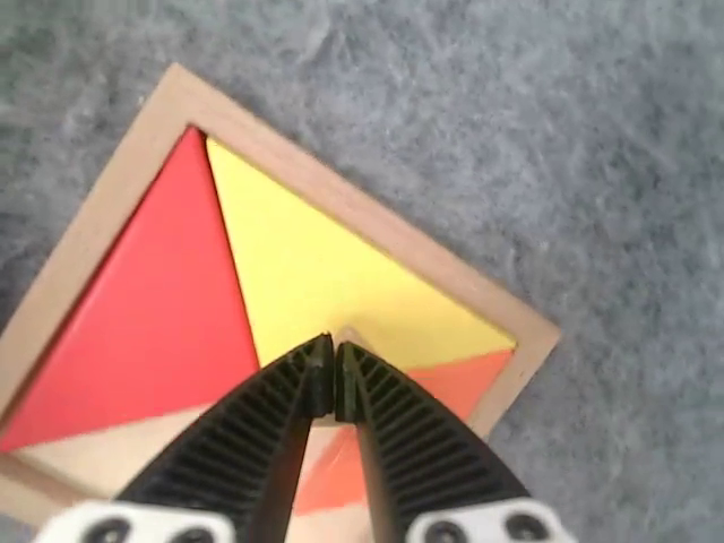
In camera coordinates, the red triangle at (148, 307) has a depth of 13.0 centimeters.
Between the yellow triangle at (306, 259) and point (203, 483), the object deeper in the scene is the yellow triangle at (306, 259).
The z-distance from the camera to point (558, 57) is 13.6 centimeters.
